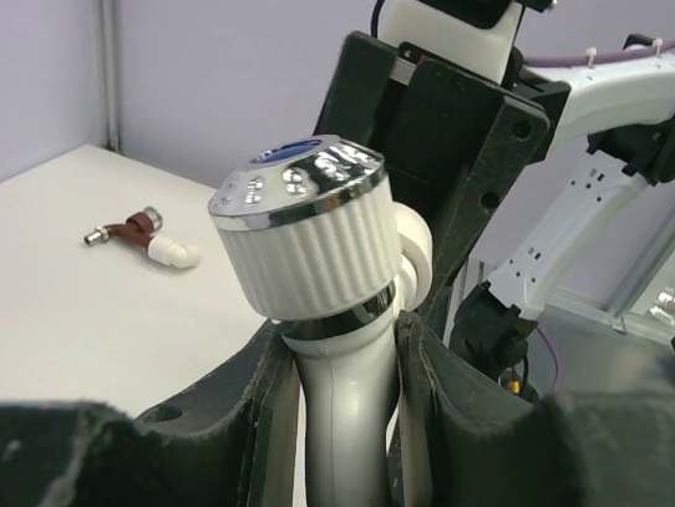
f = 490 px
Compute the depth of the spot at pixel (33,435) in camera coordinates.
That's 33mm.

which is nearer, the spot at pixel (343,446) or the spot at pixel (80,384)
Pretty sure it's the spot at pixel (343,446).

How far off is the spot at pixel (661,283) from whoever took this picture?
800mm from the camera.

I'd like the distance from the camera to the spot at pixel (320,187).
90mm or so.

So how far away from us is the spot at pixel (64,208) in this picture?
Depth: 765mm.

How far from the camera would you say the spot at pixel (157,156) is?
Approximately 991mm.

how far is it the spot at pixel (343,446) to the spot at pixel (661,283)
roughly 889mm

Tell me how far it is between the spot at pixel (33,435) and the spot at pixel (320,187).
Roughly 64mm in a straight line.

